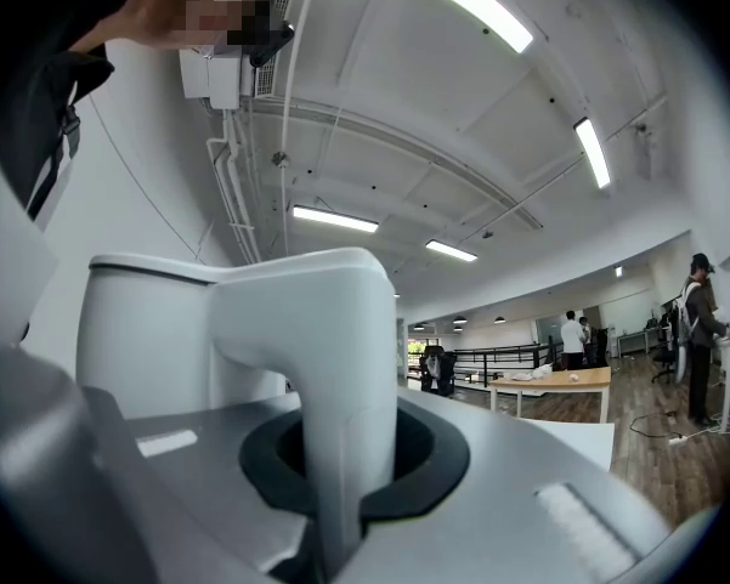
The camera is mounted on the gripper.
### I'm trying to tell which is farther from the camera, the spot at x=475, y=327 or the spot at x=366, y=197.
[a] the spot at x=475, y=327
[b] the spot at x=366, y=197
[a]

### By what amount is the spot at x=340, y=188 deeper than the spot at x=203, y=227?
[a] 45 centimetres
[b] 74 centimetres
[b]

### I'm trying to tell which is farther from the camera, the spot at x=412, y=249 or the spot at x=258, y=230.
[a] the spot at x=258, y=230
[b] the spot at x=412, y=249
[b]

### Is the spot at x=487, y=217 less than 550 centimetres away from where the picture was taken?
[a] Yes
[b] No
[a]

### What's the distance between the spot at x=258, y=230 and the spot at x=487, y=217?
[a] 965 centimetres
[b] 205 centimetres
[c] 445 centimetres
[c]

